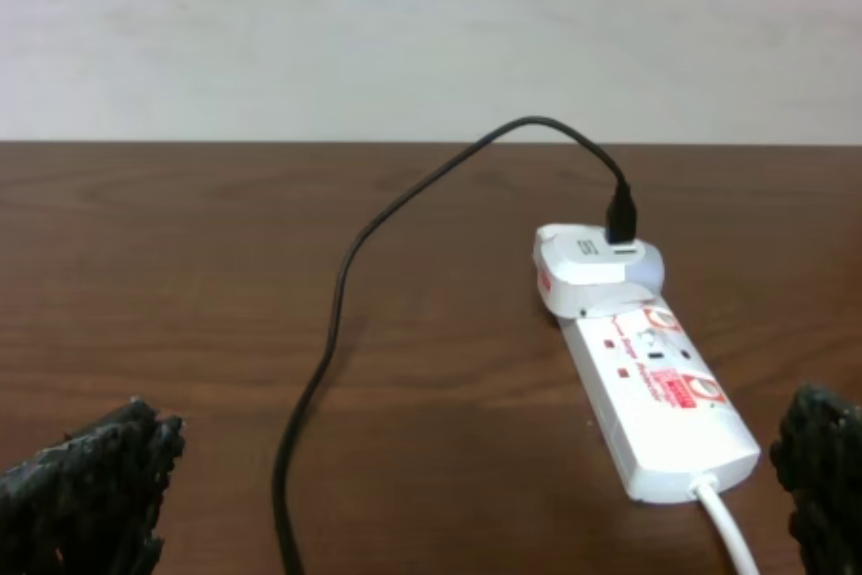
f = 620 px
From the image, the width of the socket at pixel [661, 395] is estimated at 7 cm.
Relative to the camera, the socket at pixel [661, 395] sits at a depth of 31 cm.
